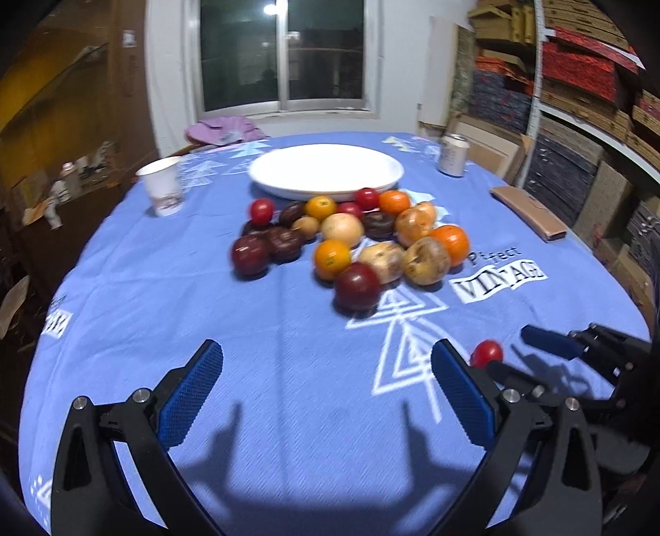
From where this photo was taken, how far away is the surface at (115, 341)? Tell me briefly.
Somewhere near 6.9in.

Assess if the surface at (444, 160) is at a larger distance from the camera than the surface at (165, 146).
no

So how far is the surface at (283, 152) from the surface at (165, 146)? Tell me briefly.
49.0in

